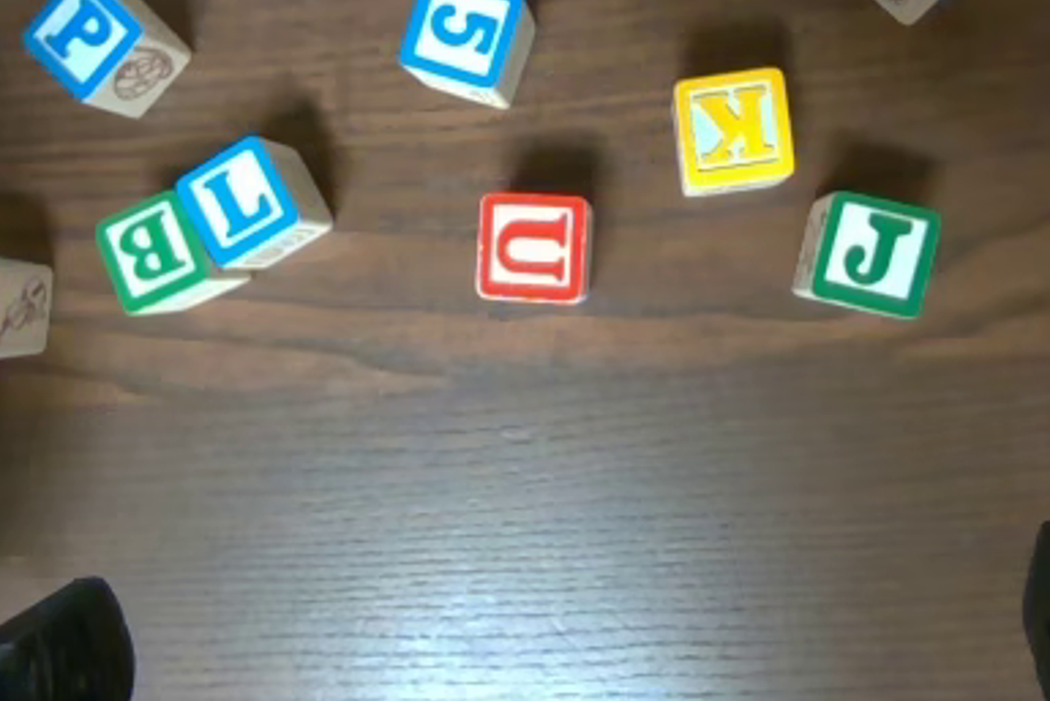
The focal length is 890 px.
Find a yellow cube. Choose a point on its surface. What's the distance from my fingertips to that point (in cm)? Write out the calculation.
Where the fingertips would meet: at (543, 626), depth ~ 9.5 cm
Yellow cube: at (732, 105), depth ~ 24.4 cm
Ahead = object depth - fingertip depth = 24.4 - 9.5 = 14.9 cm
Right of the fingertips ~ 5.2 cm
Down from the fingertips ~ -8.9 cm
Total distance = sqrt(ahead**2 + right**2 + down**2) = sqrt(14.9**2 + 5.2**2 + (-8.9)**2) = 18.1 cm
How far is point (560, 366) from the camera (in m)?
0.283
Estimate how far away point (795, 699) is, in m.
0.276
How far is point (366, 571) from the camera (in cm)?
29.3
